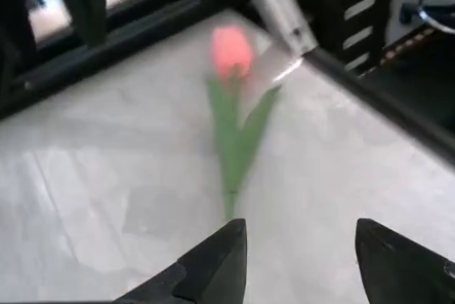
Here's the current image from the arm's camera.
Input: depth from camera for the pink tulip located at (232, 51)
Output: 24.9 cm.
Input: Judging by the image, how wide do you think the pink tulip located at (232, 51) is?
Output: 3.2 cm.
